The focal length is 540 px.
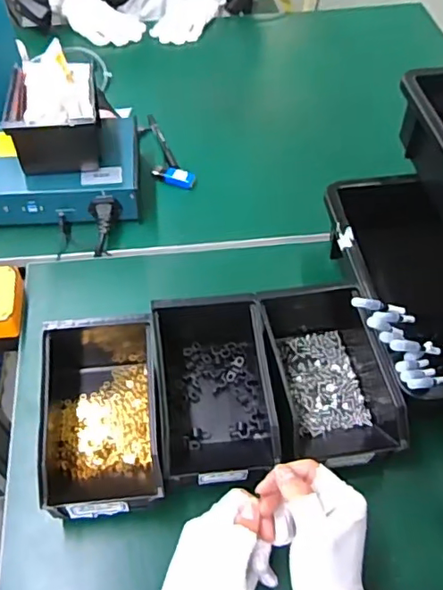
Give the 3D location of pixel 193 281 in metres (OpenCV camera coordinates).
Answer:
(-0.035, -0.015, 0.663)

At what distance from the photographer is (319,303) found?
605 millimetres

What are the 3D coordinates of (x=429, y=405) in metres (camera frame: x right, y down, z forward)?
(0.201, 0.108, 0.527)

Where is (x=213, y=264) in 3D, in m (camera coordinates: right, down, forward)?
(-0.010, -0.036, 0.665)

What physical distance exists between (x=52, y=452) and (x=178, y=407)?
127 mm

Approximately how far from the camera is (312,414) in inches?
21.14

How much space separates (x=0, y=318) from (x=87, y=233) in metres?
0.175

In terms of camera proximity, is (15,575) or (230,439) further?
(230,439)

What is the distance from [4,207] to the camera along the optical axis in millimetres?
666

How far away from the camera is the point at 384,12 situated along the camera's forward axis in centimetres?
107.8

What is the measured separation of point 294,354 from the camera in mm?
583

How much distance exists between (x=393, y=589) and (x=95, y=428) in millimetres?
303

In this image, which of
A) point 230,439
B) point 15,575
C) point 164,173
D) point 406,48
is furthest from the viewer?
point 406,48

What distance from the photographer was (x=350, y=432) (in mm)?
529

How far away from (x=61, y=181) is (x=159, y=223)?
0.133 metres

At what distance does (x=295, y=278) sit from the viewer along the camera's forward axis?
66.1 centimetres

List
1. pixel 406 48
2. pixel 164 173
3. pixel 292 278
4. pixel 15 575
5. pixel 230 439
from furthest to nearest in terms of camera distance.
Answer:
pixel 406 48 > pixel 164 173 > pixel 292 278 > pixel 230 439 > pixel 15 575

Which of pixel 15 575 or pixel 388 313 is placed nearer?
pixel 15 575

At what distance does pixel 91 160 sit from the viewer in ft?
2.194

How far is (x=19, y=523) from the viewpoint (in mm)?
459

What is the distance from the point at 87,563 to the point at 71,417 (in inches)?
5.44

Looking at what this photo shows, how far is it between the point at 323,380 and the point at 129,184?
32.5cm
